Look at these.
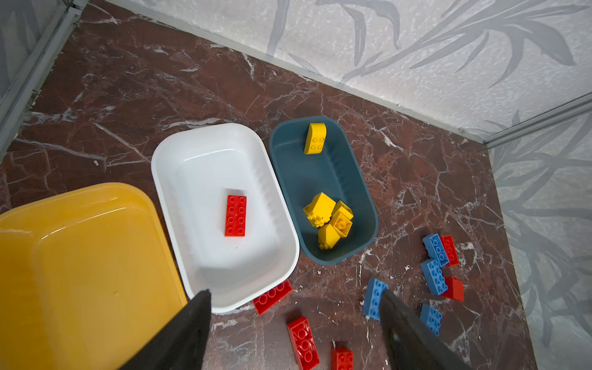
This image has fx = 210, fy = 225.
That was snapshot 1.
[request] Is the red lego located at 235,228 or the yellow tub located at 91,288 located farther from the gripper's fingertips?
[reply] yellow tub
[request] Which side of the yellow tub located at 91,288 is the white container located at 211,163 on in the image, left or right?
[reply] right
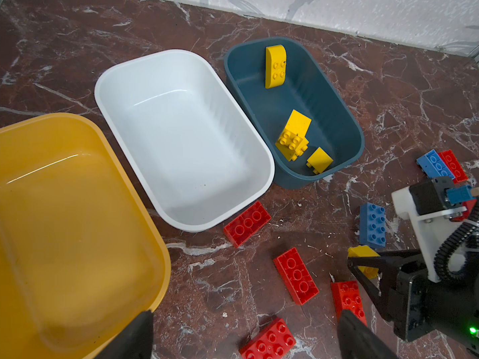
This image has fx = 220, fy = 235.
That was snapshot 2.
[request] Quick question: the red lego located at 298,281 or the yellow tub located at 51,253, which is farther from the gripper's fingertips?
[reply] yellow tub
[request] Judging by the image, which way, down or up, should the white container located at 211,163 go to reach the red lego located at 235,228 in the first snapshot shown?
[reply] down
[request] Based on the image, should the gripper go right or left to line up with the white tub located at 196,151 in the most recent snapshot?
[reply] left
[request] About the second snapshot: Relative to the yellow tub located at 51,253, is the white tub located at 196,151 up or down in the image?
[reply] up
